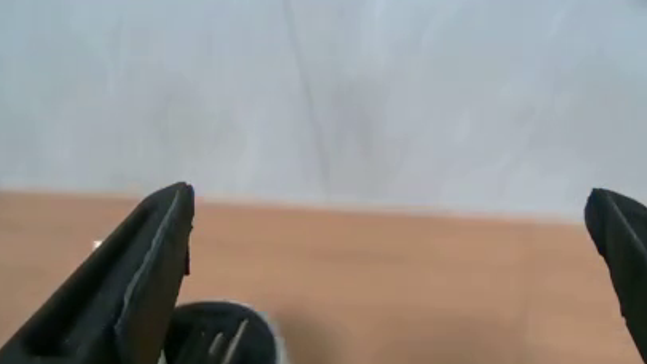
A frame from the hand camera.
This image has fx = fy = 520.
i need the depth for the spot at [512, 48]
Report lengths in centimetres. Answer: 62.1
Depth-wise, which is further back, the spot at [529, 93] or the spot at [233, 31]? Answer: spot at [233, 31]
If I'm looking through this camera, how far away is the spot at [287, 214]? Report lengths in centimetres. Answer: 83.3
The spot at [295, 187] further away than the spot at [447, 304]? Return a boolean. Answer: True
